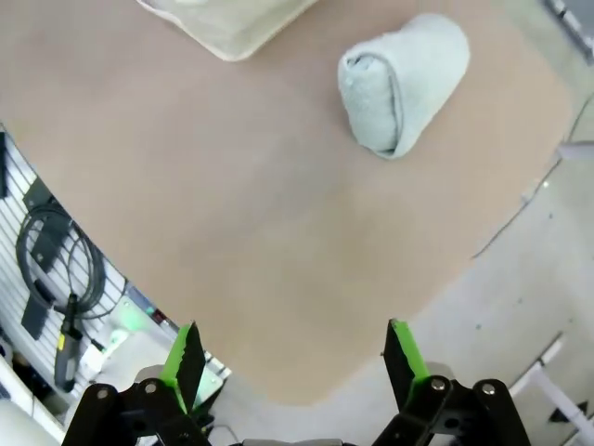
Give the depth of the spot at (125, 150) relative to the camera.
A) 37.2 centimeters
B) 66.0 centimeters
A

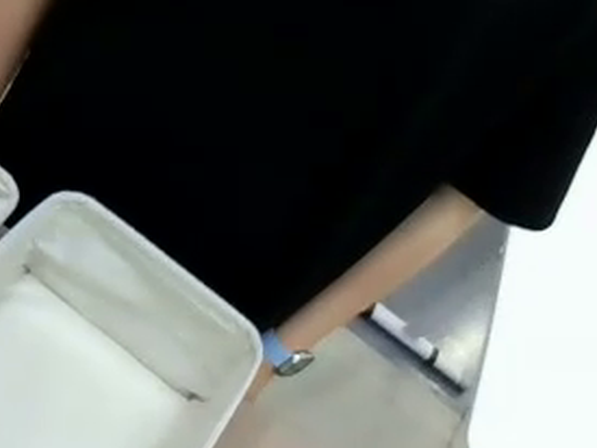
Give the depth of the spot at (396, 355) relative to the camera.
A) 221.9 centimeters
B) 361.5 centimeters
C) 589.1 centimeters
A

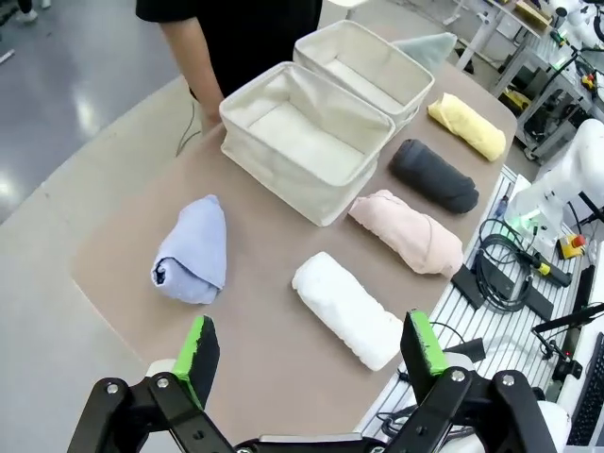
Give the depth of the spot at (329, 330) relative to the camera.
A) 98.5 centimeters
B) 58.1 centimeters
B

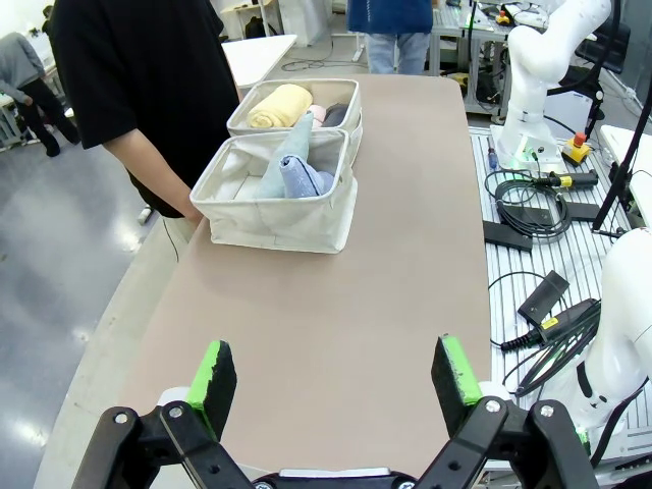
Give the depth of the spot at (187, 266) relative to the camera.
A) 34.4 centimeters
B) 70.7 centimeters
B

